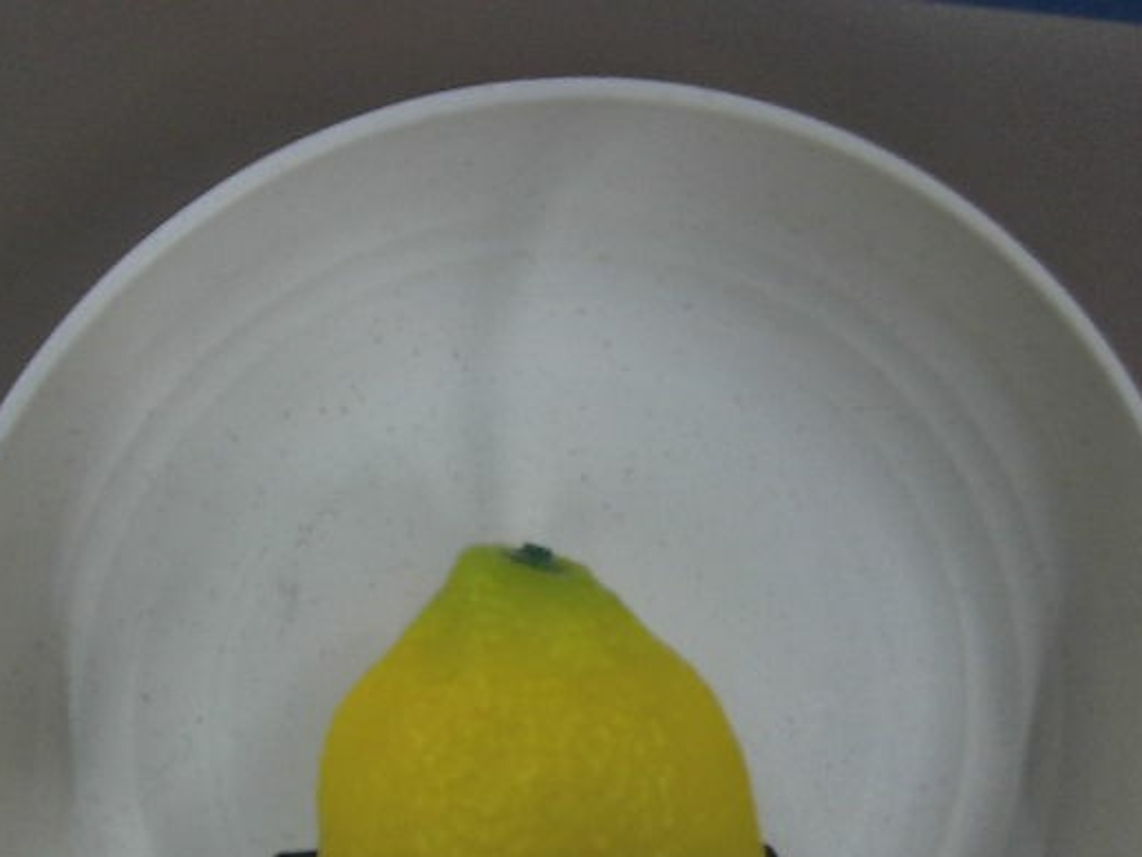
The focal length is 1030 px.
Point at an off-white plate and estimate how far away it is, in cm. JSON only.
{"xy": [663, 332], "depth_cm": 16.9}
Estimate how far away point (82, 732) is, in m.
0.17
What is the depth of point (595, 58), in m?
0.17
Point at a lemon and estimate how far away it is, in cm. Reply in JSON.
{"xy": [540, 851], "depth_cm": 12.4}
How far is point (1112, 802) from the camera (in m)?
0.17
